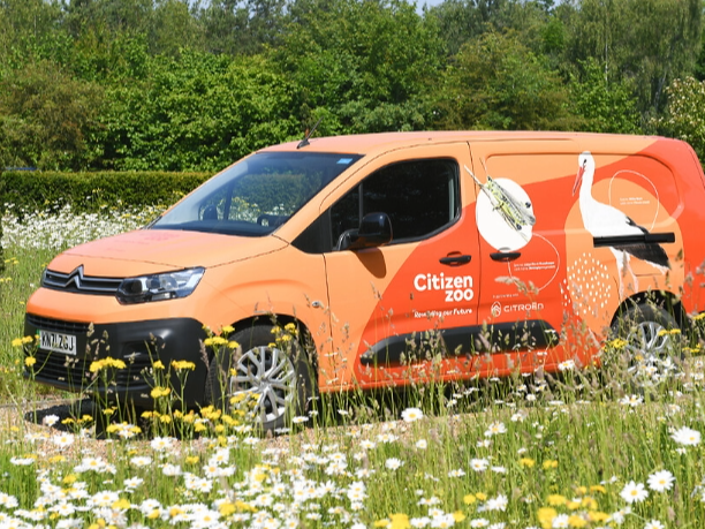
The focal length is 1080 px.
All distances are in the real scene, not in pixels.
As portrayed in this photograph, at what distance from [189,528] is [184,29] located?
73408 mm

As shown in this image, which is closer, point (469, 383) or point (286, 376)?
point (286, 376)

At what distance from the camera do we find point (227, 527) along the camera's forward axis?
133 inches

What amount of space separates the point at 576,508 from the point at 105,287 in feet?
12.9

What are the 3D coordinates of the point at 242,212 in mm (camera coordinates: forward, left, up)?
(7102, 718, 339)

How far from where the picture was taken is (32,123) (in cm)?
3621

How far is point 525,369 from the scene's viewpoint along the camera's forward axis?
733 cm

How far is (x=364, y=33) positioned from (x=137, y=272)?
3648 centimetres

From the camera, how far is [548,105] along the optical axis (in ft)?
128

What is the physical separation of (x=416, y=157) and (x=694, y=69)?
54.5m

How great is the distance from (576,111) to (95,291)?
4383 centimetres

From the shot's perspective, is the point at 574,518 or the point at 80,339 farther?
the point at 80,339

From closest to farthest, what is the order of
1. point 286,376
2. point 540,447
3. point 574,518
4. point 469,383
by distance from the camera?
point 574,518, point 540,447, point 286,376, point 469,383

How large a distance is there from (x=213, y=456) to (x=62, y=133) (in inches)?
1323

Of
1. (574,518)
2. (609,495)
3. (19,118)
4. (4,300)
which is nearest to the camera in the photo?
(574,518)

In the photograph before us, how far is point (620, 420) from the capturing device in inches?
189

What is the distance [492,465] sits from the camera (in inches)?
172

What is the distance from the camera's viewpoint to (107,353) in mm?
6047

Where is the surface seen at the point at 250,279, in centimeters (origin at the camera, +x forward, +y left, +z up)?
(634, 59, -9)

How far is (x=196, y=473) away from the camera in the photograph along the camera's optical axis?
425 cm

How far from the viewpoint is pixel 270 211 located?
6890 millimetres

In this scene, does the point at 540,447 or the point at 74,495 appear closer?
the point at 74,495

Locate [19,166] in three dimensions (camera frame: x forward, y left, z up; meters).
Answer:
(35.75, 10.90, 3.20)
